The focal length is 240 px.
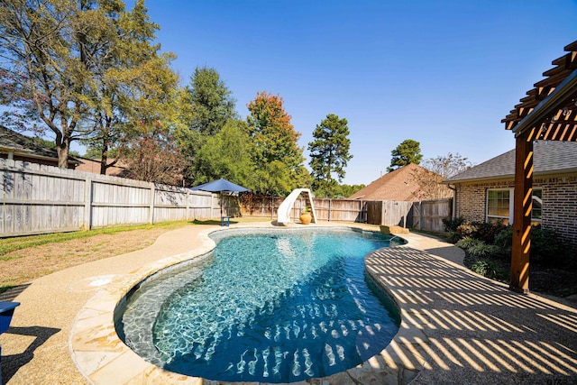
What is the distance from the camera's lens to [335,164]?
108 ft

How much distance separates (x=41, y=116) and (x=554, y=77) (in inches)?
653

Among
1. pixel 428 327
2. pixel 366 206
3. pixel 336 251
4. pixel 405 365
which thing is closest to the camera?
pixel 405 365

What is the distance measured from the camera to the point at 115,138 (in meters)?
14.3

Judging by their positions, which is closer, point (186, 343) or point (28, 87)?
point (186, 343)

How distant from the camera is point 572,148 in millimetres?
8023

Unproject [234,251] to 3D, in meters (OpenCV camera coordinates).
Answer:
(-1.89, 2.06, 8.29)

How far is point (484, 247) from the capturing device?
7484 mm

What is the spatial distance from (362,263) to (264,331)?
4523 mm

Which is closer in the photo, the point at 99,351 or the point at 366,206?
the point at 99,351

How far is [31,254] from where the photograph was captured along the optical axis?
17.5 feet

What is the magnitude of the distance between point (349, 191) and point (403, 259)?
1201 inches

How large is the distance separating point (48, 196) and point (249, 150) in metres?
17.4

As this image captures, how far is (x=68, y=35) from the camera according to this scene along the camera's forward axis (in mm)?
10141

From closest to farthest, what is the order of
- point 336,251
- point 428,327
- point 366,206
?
point 428,327
point 336,251
point 366,206

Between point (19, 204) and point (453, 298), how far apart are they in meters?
10.5

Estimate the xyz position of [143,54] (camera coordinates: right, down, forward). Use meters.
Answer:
(-8.25, -7.87, 13.44)

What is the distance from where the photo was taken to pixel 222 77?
26.1 meters

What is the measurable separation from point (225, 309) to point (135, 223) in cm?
909

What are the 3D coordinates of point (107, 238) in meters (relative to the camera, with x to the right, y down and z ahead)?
(-5.93, 1.51, 7.73)

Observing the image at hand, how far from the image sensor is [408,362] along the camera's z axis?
7.47ft

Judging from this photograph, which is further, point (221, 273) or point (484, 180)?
point (484, 180)

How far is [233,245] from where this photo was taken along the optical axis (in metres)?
9.12
